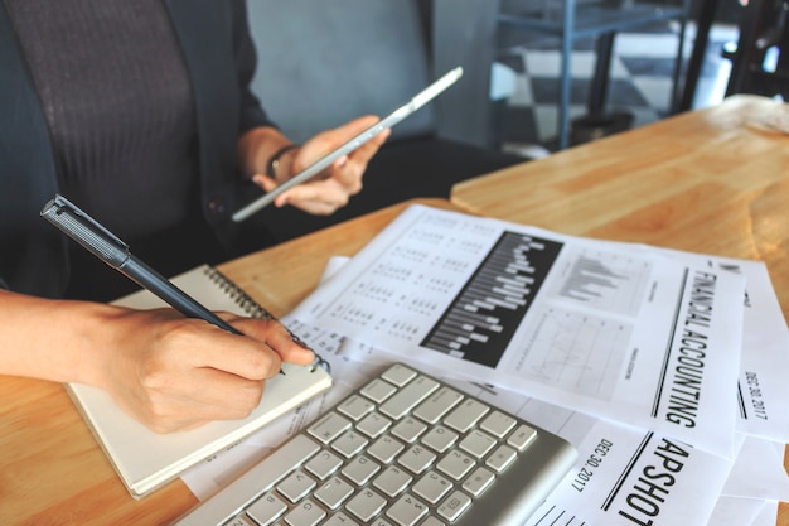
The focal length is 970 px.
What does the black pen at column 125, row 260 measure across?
11 millimetres

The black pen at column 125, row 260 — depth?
467 millimetres

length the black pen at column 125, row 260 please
138 millimetres

